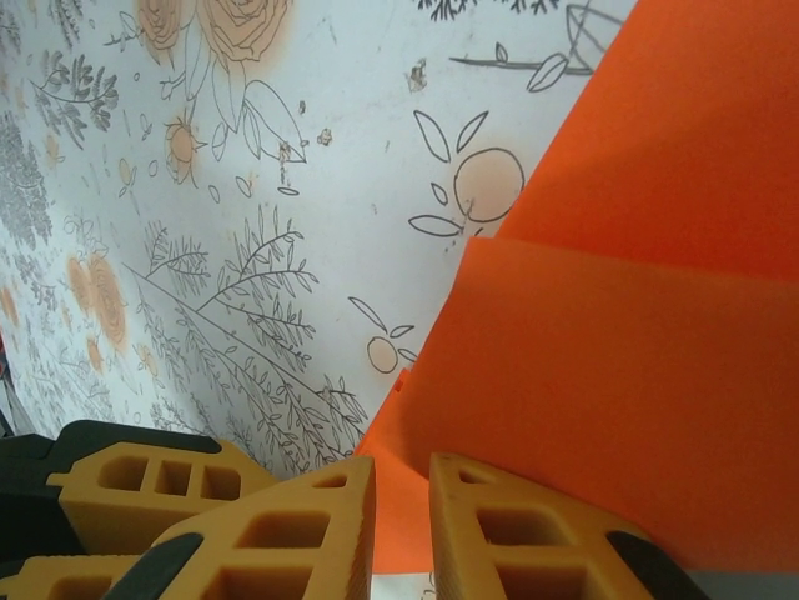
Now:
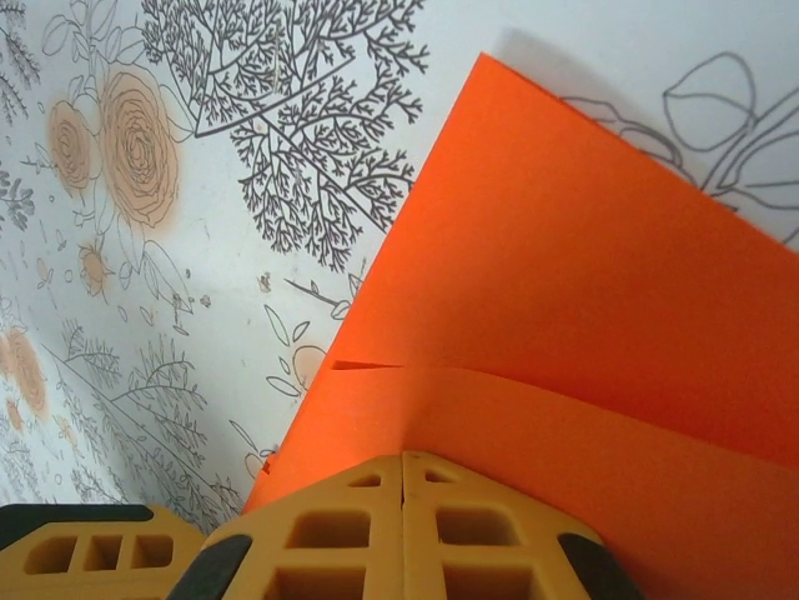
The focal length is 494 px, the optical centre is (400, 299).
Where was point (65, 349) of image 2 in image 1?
[147, 261]
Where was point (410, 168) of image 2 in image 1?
out of view
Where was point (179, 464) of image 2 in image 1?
[276, 372]
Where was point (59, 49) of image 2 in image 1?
out of view
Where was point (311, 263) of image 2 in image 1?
[498, 15]
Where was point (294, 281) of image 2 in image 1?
[465, 57]
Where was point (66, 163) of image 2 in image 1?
[154, 21]
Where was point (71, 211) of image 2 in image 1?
[158, 83]
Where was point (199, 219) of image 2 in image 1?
[322, 21]
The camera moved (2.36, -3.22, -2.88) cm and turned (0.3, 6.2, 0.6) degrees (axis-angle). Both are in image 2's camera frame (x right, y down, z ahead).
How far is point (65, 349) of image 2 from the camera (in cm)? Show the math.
Match in image 1: (147, 261)
Lens distortion: small
Without the rotation = (147, 261) rotated by (-0.3, -6.2, -0.6) degrees = (75, 264)
Disparity in y = 264 − 349 = -85 px
Pixels from centre = 264 − 299 = -35 px
Depth = (focal length × move down − pixels from centre × move ahead) / disparity = (494 × (-3.22) − (-35) × (-2.88)) / (-85) = (-1590.68 − 100.8) / (-85) = -1691.48 / (-85) = 19.9 cm
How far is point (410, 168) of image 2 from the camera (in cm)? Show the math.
Match in image 1: out of view, so can't triangulate
Depth ≈ 7.9 cm
